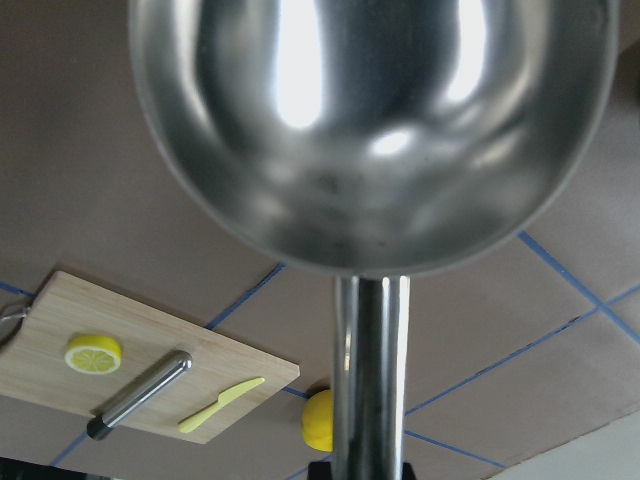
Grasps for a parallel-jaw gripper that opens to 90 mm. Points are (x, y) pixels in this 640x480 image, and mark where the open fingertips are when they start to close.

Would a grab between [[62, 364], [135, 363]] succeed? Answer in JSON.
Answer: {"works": false, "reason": "slips"}

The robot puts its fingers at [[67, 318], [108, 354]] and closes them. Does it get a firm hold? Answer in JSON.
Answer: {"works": false, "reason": "finger_hits_object"}

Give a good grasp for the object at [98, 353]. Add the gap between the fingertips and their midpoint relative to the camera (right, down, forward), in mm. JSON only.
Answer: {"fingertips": [[57, 345], [130, 356]], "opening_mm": 80, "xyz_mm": [-263, 131, 538]}

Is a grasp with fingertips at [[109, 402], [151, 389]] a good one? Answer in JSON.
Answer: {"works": false, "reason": "too_narrow"}

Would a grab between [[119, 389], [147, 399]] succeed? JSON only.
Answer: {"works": true}

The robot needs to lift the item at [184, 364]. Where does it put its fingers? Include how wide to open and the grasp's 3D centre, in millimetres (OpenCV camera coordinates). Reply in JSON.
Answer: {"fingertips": [[120, 380], [160, 396]], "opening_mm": 63, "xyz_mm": [-233, 195, 598]}

